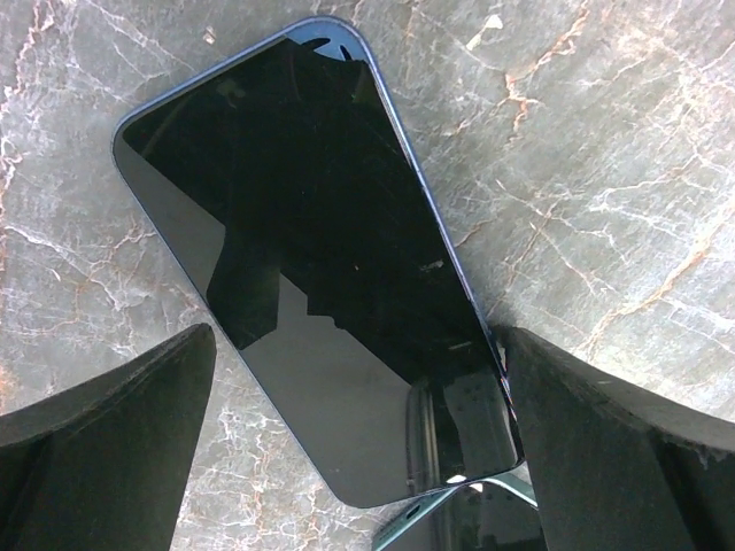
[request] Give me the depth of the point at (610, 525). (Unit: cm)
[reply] 8.5 cm
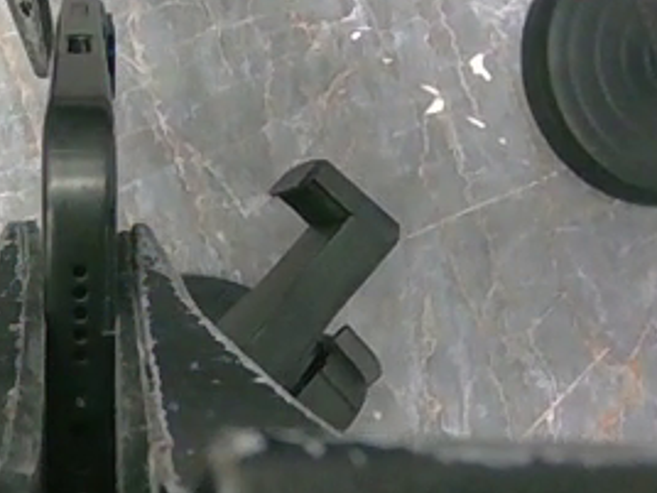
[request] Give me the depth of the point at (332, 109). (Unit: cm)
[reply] 42.4 cm
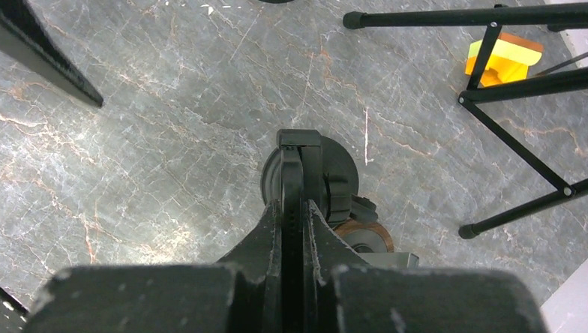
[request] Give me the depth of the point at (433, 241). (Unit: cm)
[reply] 41.8 cm
